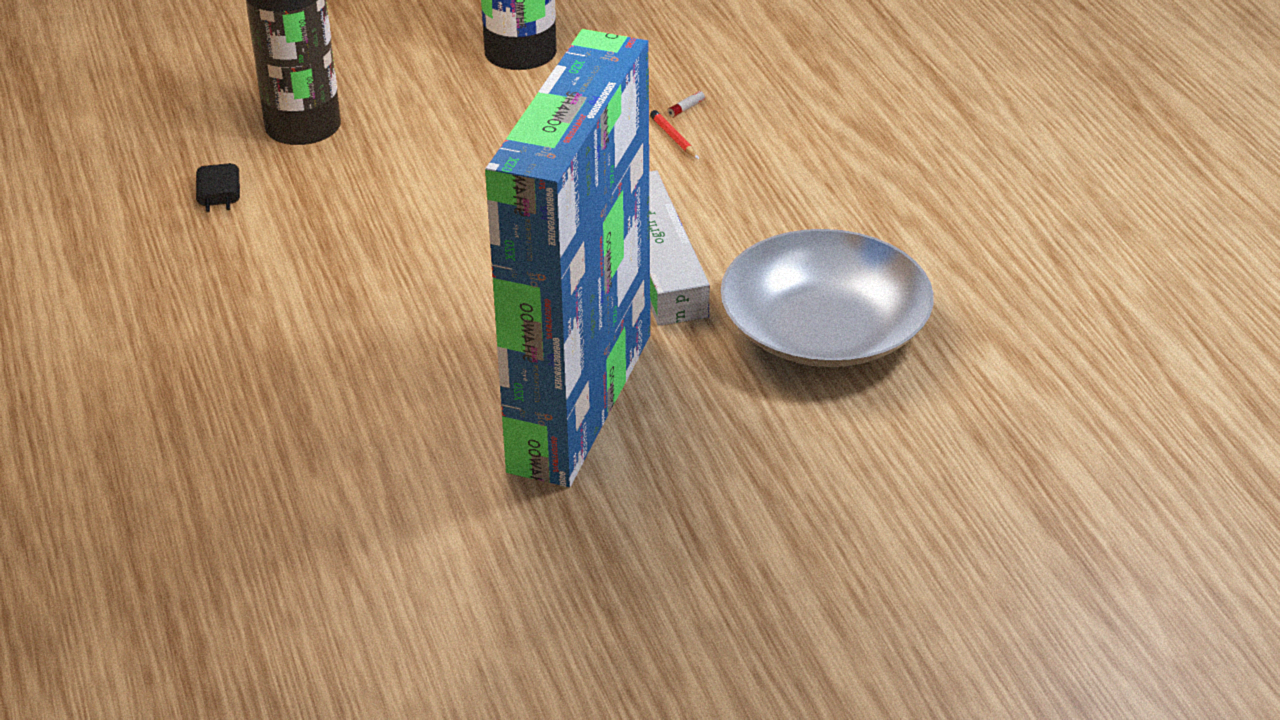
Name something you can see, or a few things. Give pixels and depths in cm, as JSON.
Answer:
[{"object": "charger", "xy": [217, 185], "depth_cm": 193.1}, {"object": "pencil", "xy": [673, 133], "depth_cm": 201.0}]

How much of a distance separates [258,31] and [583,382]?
0.564 meters

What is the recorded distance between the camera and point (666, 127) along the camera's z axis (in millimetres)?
2019

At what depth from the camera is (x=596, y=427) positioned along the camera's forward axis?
1675mm

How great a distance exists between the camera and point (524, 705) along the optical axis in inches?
57.65

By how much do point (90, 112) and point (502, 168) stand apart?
2.511 feet

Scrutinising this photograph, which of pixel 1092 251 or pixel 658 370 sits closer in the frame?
pixel 658 370

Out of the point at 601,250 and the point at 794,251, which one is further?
the point at 794,251

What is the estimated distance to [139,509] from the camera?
1.622 metres

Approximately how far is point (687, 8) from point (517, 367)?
0.760 metres

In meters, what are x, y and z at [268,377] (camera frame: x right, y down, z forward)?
(-0.317, 0.015, 1.744)

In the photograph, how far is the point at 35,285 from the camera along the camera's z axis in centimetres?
184.5

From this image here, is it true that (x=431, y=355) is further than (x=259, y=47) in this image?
No

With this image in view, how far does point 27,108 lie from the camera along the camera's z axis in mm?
2069

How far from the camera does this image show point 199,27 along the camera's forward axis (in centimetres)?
218.8

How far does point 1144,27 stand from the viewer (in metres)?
2.172

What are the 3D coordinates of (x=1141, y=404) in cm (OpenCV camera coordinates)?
(41.9, 3.7, 170.8)

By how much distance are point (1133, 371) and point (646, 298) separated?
1.375 feet
